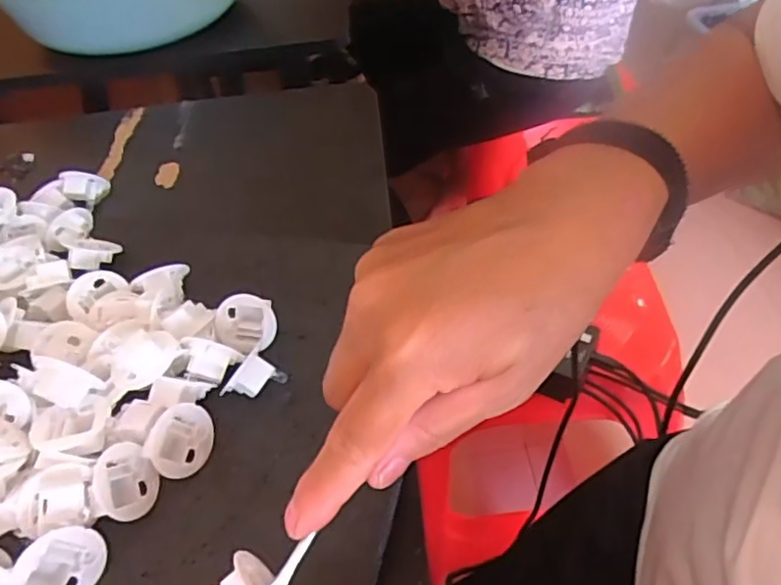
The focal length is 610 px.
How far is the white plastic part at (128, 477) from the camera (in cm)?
27.4
